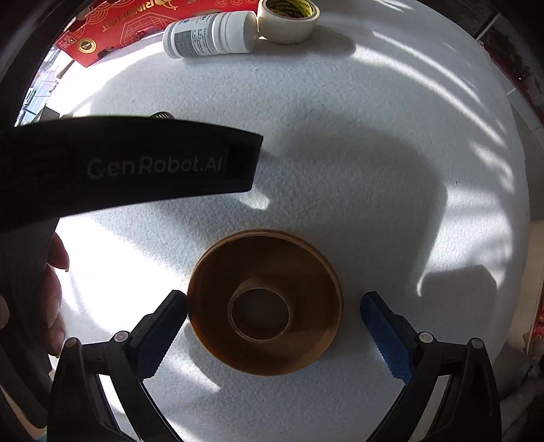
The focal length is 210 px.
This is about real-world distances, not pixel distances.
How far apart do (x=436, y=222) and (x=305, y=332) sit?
115 mm

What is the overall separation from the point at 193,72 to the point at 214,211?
11.9 centimetres

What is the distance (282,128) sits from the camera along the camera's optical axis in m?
0.119

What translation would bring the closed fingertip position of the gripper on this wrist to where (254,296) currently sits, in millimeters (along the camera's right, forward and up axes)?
(-12, -12, -1)

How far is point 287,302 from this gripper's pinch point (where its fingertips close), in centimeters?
2.4

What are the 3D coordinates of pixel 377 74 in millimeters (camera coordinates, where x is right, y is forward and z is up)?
(83, 117, 126)

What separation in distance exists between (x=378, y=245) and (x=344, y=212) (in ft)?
0.096

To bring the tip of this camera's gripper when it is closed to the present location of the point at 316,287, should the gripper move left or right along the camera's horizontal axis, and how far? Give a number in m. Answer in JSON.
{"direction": "right", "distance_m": 0.022}

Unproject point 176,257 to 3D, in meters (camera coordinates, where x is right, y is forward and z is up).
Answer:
(-0.060, 0.120, -0.016)

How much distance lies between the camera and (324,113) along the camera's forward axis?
0.387 feet

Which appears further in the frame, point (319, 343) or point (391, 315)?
point (319, 343)

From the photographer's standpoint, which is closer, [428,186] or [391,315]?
[391,315]

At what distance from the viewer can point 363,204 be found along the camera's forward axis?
0.381 feet

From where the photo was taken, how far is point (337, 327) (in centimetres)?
10.4

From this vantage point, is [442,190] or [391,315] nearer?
[391,315]

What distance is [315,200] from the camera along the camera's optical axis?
0.117 m

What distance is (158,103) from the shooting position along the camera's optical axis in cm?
12.3

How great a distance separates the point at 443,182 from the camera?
11.3 centimetres

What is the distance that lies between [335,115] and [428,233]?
10.0cm

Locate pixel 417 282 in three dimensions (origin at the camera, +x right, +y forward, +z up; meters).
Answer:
(0.095, 0.113, -0.034)

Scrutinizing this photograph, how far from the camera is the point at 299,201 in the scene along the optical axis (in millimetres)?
118

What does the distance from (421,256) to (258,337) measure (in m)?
0.115

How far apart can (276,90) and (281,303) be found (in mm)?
137

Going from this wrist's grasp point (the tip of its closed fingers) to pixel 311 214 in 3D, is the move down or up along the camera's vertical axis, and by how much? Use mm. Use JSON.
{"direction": "up", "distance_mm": 47}

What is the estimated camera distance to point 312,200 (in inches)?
4.62
